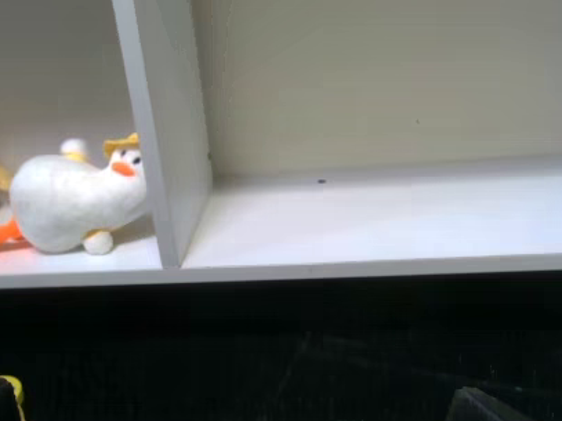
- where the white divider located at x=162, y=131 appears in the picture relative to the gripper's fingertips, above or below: above
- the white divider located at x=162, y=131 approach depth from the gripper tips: 9.1 inches
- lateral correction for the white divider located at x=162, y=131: left
